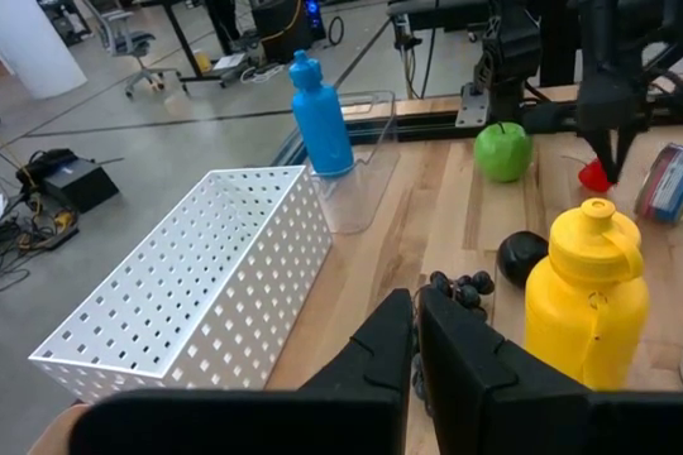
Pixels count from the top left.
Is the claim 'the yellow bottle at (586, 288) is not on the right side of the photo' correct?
no

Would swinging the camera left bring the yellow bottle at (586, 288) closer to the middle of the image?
no

